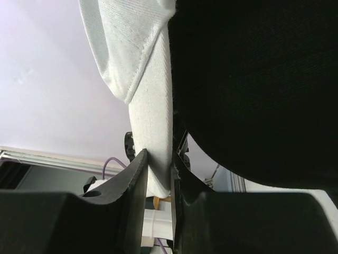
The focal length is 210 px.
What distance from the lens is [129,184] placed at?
8.2 centimetres

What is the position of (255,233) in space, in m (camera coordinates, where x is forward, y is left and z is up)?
(0.029, -0.012, -0.015)

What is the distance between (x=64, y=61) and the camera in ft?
1.895

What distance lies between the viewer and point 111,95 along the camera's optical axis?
2.124 ft

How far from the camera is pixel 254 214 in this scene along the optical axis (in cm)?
3.1

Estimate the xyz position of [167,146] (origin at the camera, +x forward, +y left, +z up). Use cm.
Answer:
(12.8, 0.1, -1.0)

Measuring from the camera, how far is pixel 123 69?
4.55 inches

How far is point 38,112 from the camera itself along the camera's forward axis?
0.741 meters

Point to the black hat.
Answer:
(264, 79)

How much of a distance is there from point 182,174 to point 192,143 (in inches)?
27.06

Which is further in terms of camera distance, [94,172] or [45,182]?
[45,182]

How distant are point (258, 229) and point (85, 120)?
0.779 meters

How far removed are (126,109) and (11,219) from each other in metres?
0.666

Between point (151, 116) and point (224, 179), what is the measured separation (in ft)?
2.184

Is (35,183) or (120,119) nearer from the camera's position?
(120,119)

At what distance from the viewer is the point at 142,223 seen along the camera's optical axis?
3.85 inches

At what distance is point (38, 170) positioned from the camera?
292.7cm

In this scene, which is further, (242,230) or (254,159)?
(254,159)
